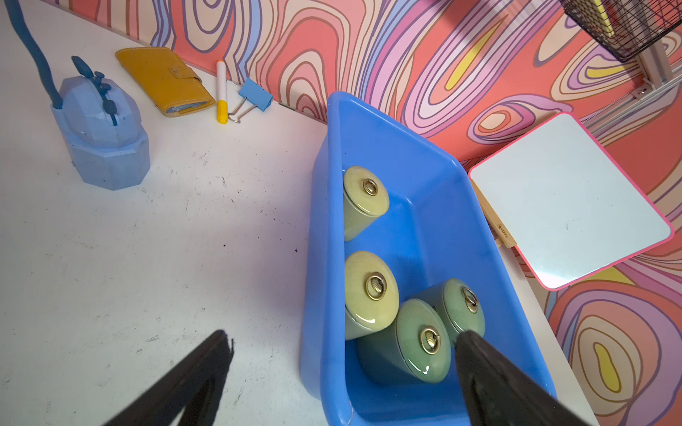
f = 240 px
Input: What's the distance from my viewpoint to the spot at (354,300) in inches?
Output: Approx. 9.5 inches
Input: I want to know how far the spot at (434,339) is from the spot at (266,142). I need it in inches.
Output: Approx. 14.3 inches
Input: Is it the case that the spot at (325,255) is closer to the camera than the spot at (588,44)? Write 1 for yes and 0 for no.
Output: 1
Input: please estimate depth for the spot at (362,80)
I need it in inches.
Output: Approx. 19.9 inches
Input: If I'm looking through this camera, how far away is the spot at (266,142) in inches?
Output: Approx. 16.0 inches
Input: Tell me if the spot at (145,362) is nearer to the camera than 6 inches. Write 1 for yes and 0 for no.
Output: 0
